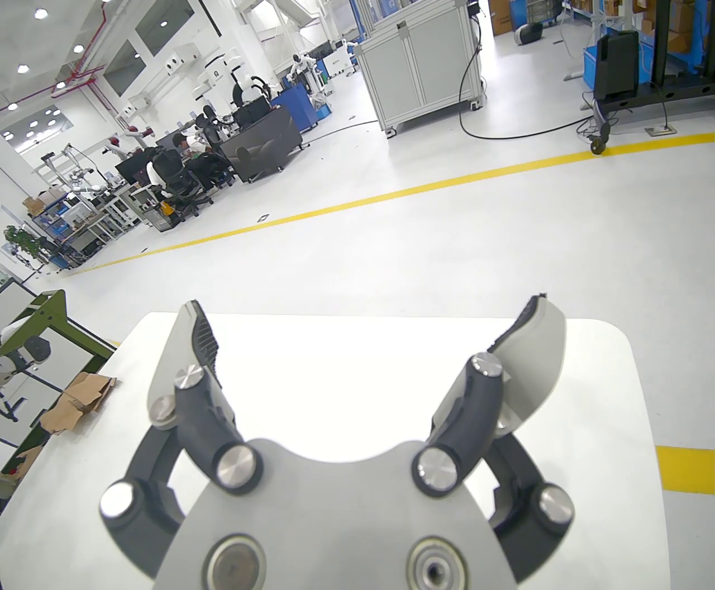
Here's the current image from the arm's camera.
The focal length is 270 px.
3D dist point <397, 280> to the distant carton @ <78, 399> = 1102 mm.
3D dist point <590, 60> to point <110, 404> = 3120 mm.
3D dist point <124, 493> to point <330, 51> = 6034 mm.
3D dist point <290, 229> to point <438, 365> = 1721 mm.
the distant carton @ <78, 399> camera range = 511 mm.
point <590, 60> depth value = 1683 mm.
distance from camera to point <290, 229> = 1862 mm.
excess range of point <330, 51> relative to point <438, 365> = 4127 mm.
